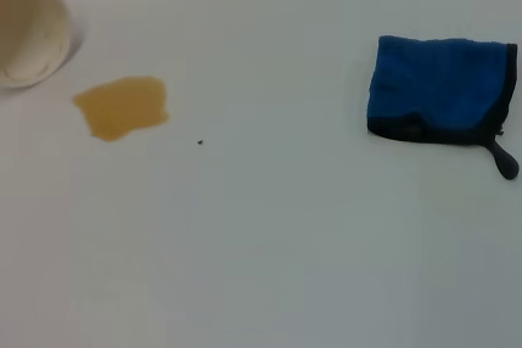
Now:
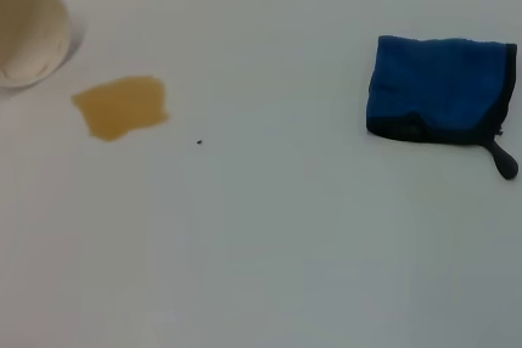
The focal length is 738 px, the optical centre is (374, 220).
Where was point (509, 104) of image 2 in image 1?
[509, 104]
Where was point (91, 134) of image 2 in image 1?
[92, 134]
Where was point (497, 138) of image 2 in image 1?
[497, 138]
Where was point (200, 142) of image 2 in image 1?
[200, 143]
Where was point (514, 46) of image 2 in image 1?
[514, 46]
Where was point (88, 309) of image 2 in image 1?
[88, 309]
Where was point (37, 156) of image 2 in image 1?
[37, 156]
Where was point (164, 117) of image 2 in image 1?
[165, 117]
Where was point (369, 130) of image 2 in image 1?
[369, 130]
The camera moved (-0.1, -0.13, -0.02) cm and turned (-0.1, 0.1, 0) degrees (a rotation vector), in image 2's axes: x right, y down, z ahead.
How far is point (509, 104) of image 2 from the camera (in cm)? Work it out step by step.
In image 1: (509, 104)
Lens distortion: small
Corrected for the turn = (509, 104) rotated by (0.1, -0.1, 0) degrees = (508, 103)
Disparity in x = 508 − 509 = -1 px, too small to triangulate
Depth by eye ≈ 61.4 cm
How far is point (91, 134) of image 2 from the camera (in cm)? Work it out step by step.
In image 1: (92, 134)
Lens distortion: small
Corrected for the turn = (92, 134) rotated by (0.1, -0.1, 0) degrees = (90, 133)
Disparity in x = 90 − 91 = -1 px, too small to triangulate
Depth by eye ≈ 59.9 cm
